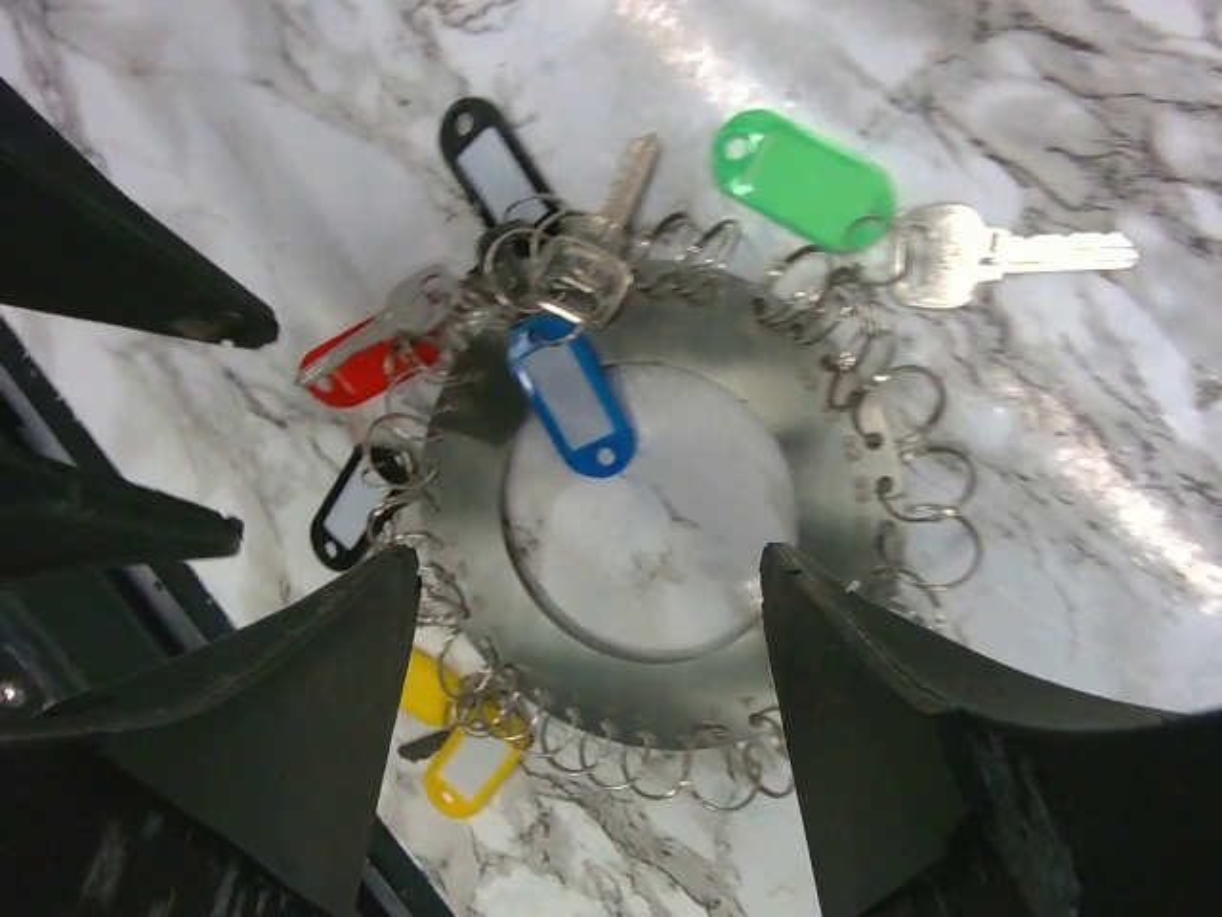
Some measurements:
Input: Distance between the green tag @ (795, 176) and the silver key @ (948, 253) please
Use cm. Just the number.
Output: 4.2
Input: Let me know whether the green tag @ (795, 176) exceeds 5cm in width. Return a boolean.
Output: false
Input: Can u tell how long the green tag @ (795, 176) is
Use cm. Just the number.
Output: 5.0
Input: Does the blue tag @ (562, 377) measure less than 4cm from side to side? Return a boolean.
Output: true
Input: I'm curious how long the blue tag @ (562, 377) is. Use cm. Just the number.
Output: 4.9
